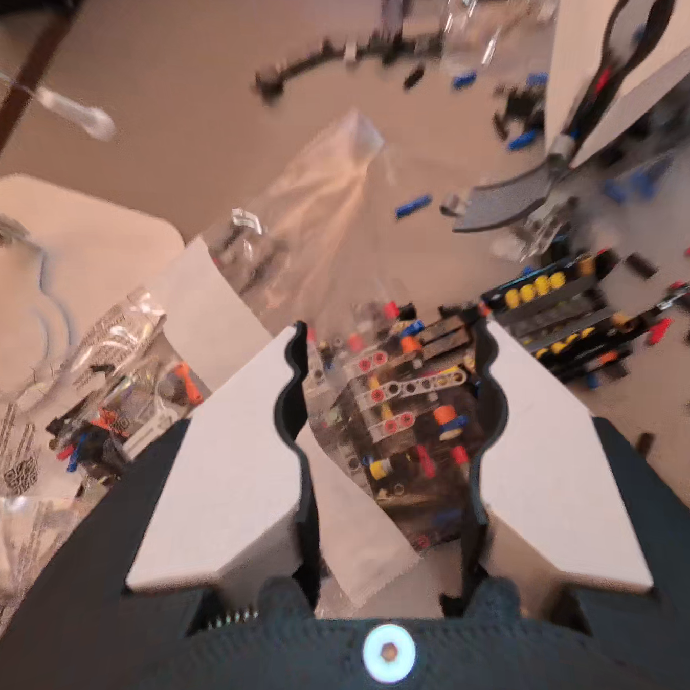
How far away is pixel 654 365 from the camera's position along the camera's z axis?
20.0cm

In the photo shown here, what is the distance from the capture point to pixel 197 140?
0.993ft

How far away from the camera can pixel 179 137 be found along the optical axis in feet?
1.006

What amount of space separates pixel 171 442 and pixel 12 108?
38.2cm

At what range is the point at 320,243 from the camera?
10.30 inches

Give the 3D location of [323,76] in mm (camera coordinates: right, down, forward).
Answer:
(-11, -180, 293)

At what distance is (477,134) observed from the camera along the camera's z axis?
257mm

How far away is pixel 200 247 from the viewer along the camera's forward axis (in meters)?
0.227

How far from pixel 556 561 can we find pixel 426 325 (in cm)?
18.4

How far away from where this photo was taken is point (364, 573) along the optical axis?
17.7cm

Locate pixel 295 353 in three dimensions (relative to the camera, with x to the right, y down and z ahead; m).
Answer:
(-0.013, 0.003, 0.120)

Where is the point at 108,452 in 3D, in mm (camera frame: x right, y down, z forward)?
(-130, 61, 246)

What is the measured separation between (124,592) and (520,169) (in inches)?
10.67

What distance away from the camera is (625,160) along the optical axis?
0.231 meters

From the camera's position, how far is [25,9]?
364mm
